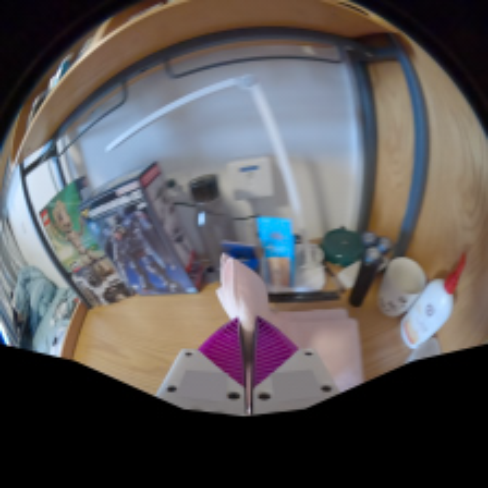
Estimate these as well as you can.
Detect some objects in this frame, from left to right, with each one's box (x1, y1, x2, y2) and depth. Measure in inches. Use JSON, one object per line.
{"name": "robot model kit box", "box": [81, 163, 203, 294], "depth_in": 11.8}
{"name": "white desk lamp", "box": [107, 74, 325, 290], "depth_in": 15.9}
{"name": "blue tube package", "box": [257, 218, 294, 288], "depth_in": 12.4}
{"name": "black marker", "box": [268, 292, 340, 303], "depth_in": 15.1}
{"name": "dark green round container", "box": [320, 227, 364, 268], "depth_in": 16.8}
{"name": "black marker", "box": [349, 246, 381, 307], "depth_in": 10.1}

